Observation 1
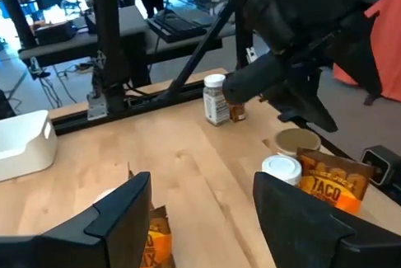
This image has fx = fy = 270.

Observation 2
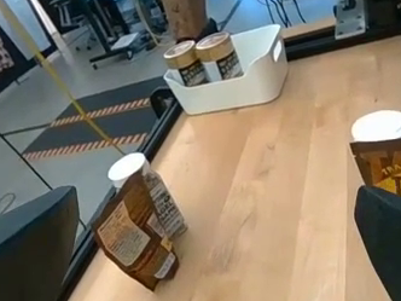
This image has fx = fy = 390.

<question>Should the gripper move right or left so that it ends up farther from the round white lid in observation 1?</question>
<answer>left</answer>
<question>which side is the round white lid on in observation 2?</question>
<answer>right</answer>
